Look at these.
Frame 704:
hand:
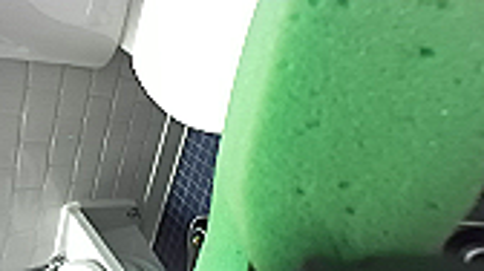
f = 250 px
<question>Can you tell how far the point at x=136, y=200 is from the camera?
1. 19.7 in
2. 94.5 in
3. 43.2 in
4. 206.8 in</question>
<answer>3.</answer>
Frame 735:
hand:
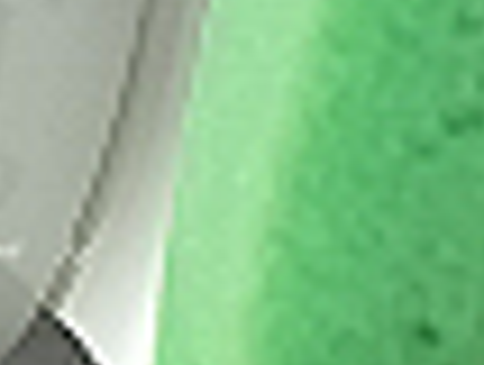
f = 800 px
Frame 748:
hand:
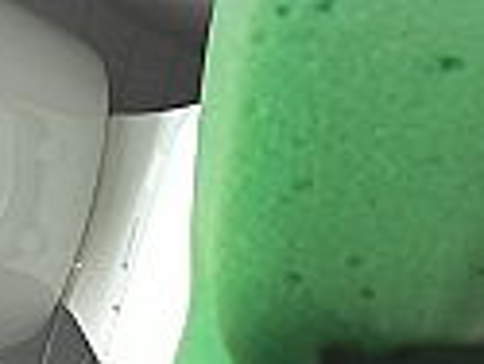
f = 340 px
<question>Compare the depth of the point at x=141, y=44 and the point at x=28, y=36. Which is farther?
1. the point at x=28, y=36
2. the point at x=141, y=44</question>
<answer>2.</answer>
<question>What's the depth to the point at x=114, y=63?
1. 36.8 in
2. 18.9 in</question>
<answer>2.</answer>
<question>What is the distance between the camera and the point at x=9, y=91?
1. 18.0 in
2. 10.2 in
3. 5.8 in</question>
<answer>2.</answer>
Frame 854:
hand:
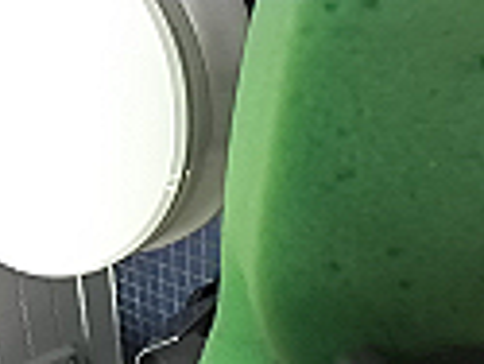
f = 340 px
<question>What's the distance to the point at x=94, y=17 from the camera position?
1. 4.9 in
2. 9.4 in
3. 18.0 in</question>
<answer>2.</answer>
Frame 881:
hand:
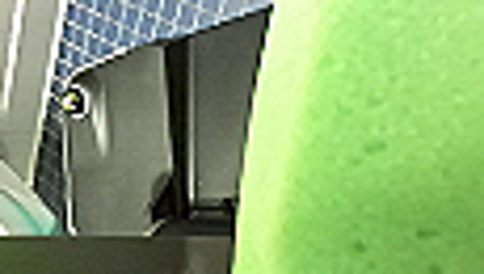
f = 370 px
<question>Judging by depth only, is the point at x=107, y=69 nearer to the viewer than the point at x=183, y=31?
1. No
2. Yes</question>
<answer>2.</answer>
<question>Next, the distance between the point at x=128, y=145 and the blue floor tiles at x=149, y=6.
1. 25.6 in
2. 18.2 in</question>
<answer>2.</answer>
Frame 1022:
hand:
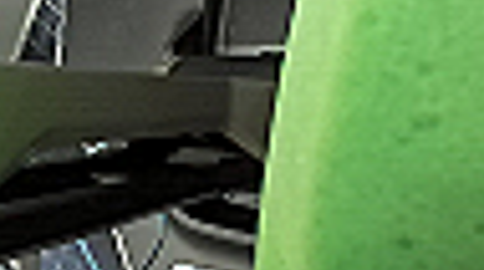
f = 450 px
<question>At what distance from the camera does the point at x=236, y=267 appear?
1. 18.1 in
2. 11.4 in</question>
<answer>1.</answer>
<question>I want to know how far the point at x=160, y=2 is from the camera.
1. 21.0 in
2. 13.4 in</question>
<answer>1.</answer>
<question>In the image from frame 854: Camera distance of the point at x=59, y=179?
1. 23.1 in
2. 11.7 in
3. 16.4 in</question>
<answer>2.</answer>
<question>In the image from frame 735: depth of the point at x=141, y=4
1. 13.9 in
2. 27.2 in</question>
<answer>1.</answer>
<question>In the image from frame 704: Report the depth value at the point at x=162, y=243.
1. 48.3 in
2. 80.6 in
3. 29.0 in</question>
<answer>1.</answer>
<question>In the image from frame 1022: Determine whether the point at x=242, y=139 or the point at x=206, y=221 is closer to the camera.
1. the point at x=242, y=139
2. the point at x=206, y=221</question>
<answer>1.</answer>
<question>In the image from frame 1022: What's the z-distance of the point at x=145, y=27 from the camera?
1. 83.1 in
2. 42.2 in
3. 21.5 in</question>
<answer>3.</answer>
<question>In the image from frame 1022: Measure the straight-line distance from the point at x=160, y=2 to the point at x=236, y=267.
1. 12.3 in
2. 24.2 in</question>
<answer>1.</answer>
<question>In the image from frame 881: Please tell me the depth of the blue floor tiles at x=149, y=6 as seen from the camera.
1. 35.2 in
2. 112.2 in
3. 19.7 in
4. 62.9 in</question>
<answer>1.</answer>
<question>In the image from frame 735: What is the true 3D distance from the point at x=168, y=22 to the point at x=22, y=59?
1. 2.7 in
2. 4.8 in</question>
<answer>1.</answer>
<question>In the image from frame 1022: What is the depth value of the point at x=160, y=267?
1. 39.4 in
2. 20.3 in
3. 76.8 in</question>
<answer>2.</answer>
